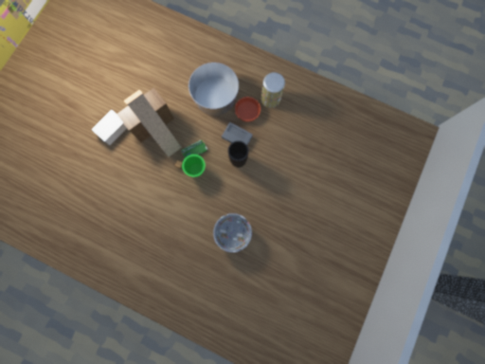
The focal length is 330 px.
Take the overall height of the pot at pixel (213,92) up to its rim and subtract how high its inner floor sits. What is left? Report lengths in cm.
8
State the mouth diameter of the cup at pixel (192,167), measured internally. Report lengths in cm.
6
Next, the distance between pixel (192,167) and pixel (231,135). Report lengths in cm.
17
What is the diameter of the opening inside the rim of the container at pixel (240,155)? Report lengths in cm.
6
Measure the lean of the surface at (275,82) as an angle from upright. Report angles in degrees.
90
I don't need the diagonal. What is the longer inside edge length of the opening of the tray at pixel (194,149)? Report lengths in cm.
7
